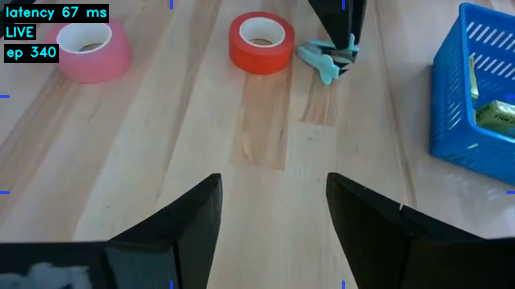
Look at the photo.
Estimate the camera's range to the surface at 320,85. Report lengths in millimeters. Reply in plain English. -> The camera depth at the surface at 320,85 is 249 mm.
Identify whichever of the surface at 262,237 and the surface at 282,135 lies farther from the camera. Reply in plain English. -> Between the surface at 282,135 and the surface at 262,237, the one that lies farther from the camera is the surface at 282,135.
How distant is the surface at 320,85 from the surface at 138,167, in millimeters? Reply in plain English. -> The distance from the surface at 138,167 to the surface at 320,85 is 174 mm.
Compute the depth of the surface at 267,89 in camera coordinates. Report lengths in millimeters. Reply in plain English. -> From where the picture was taken, the surface at 267,89 is about 240 mm away.
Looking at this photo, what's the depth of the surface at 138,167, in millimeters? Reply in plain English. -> The distance from the camera to the surface at 138,167 is 193 mm.
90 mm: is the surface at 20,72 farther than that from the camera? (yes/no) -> Yes
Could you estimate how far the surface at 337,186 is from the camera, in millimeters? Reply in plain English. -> In this image, the depth of the surface at 337,186 is roughly 107 mm.
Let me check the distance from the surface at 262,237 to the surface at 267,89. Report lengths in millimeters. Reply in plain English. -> Measured in 3D, the distance from the surface at 262,237 to the surface at 267,89 is 130 mm.
